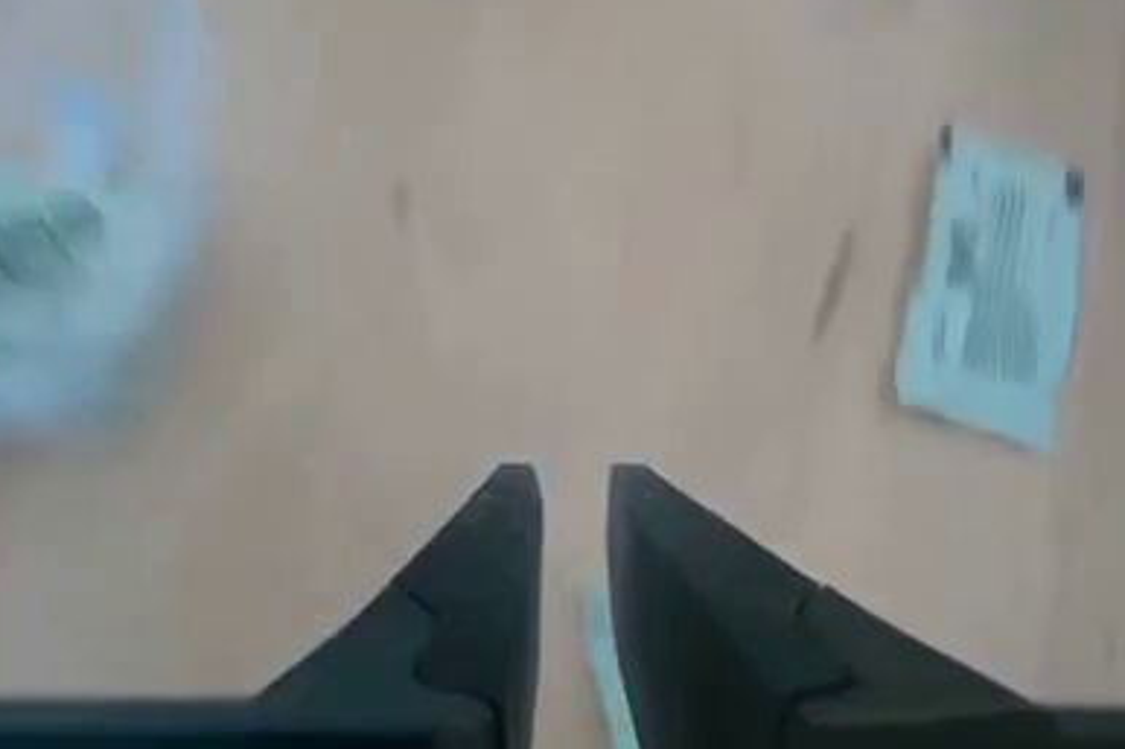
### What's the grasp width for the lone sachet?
approximately 3.3 cm

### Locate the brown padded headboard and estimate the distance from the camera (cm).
no brown padded headboard in view

